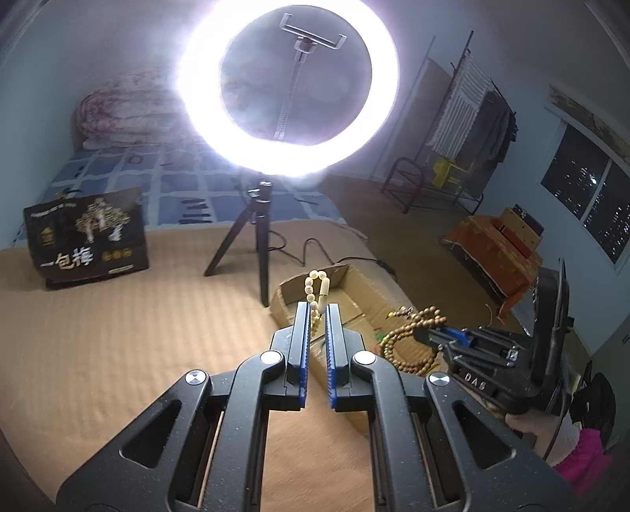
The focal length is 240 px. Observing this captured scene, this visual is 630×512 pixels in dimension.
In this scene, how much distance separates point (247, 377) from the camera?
67mm

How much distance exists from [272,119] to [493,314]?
157.1cm

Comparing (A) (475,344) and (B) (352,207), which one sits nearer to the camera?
(A) (475,344)

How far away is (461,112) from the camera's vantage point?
1465 mm

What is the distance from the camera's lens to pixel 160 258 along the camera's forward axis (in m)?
0.39

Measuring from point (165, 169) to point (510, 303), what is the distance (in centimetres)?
187.8

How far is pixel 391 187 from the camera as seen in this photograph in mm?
2172

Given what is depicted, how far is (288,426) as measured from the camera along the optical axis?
24.9cm

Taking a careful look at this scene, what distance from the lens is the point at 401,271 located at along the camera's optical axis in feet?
3.95

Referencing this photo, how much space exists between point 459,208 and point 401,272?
6.779ft

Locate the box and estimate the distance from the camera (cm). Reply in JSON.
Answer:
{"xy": [354, 283], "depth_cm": 44.8}

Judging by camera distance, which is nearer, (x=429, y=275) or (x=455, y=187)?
(x=429, y=275)

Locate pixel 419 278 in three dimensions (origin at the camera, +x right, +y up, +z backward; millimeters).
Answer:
(548, -157, -1202)

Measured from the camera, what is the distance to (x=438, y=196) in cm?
250.2

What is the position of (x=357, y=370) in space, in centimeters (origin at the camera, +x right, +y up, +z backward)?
(1.4, -4.2, -7.5)

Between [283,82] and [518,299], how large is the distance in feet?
5.36

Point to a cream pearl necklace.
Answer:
[315, 289]

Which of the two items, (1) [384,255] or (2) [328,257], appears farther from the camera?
(1) [384,255]

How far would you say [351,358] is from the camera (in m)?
0.08
